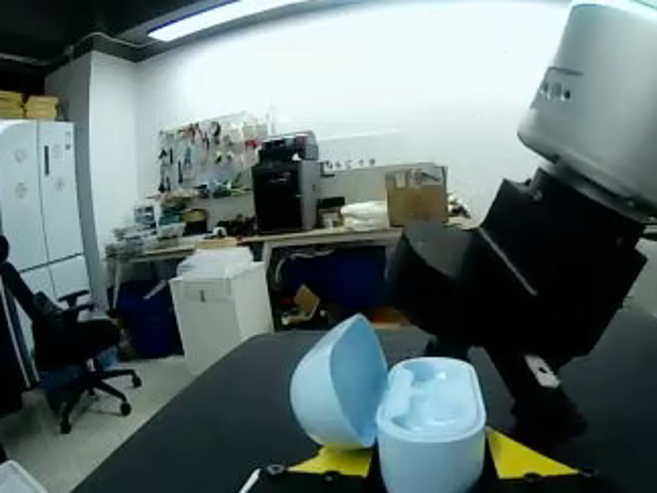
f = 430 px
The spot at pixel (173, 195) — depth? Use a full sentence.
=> Relative to the camera, the spot at pixel (173, 195) sits at a depth of 3.56 m.
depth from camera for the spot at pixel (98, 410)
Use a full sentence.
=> Looking through the camera, the spot at pixel (98, 410) is about 2.14 m away.
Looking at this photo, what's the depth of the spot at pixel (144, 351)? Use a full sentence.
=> The distance between the lens and the spot at pixel (144, 351) is 2.93 m.
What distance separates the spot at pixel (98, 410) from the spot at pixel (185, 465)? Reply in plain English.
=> Straight-line distance, the spot at pixel (98, 410) to the spot at pixel (185, 465): 2.29 m.
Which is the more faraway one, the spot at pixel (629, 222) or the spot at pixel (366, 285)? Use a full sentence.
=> Between the spot at pixel (629, 222) and the spot at pixel (366, 285), the greater distance from the camera belongs to the spot at pixel (366, 285).
